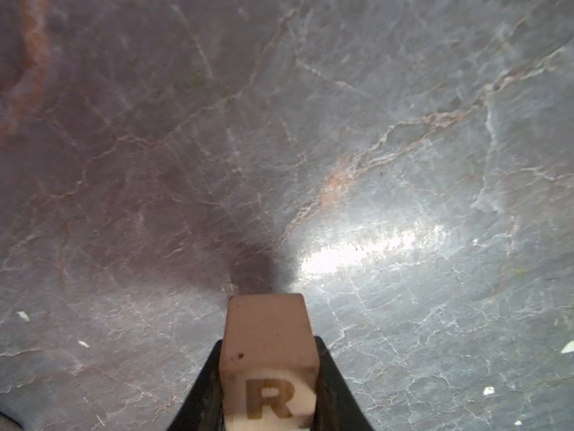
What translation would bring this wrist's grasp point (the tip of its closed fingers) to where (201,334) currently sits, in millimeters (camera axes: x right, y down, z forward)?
(-36, 7, 25)

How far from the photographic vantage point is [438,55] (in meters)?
0.087

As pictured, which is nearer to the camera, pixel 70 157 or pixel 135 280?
pixel 70 157

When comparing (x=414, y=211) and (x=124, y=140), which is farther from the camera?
(x=414, y=211)

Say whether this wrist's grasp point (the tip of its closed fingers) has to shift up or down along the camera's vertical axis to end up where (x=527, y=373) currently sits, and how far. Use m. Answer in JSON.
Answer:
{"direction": "down", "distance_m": 0.037}

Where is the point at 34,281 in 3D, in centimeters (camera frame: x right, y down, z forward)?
(-11.3, 2.8, 10.0)

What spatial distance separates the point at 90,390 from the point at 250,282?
111 mm

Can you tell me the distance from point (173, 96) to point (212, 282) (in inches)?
2.91

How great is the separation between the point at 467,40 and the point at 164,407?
0.214 metres

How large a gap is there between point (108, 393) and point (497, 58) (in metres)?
0.229

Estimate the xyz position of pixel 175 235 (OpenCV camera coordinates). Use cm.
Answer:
(-4.8, 0.8, 10.0)

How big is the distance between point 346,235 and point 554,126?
0.285 feet

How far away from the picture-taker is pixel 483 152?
10.2 cm

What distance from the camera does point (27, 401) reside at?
12.5 cm

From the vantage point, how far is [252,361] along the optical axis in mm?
71

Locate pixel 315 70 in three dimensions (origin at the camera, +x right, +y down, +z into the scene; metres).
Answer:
(0.010, -0.047, 0.084)

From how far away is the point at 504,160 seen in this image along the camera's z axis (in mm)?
104

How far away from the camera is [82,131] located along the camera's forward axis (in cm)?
8.2

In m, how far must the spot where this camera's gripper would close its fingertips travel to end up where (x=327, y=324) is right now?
0.041

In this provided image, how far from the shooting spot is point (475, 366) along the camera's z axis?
0.148 m

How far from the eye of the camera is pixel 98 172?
0.286 ft

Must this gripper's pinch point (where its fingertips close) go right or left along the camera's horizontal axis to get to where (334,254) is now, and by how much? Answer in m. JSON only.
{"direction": "right", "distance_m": 0.028}

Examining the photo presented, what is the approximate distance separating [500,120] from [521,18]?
3.0cm

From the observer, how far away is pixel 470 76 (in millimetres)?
91
